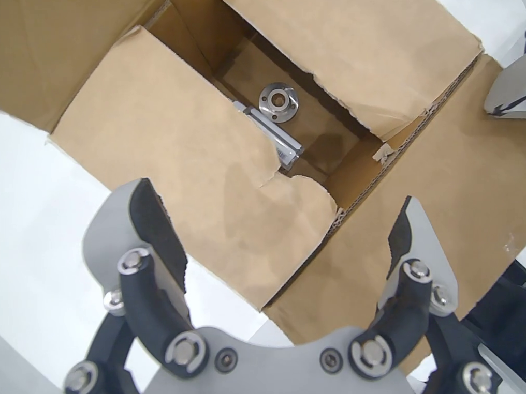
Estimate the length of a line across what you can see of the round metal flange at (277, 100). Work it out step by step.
Real size ≈ 5.9 cm
Edge pixels: (263, 90), (295, 114)
Size in the image = √((295 - 263)² + (114 - 90)²) = 40 px
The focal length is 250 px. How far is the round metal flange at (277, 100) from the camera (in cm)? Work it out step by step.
Depth = focal length · real size / size in the image = 250 · 5.9 / 40 = 36.9 cm
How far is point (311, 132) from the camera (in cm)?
35.9
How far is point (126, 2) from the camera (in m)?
0.183
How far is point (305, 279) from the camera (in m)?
0.204
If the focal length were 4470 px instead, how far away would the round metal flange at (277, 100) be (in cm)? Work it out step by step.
Depth = focal length · real size / size in the image = 4470 · 5.9 / 40 = 659.3 cm
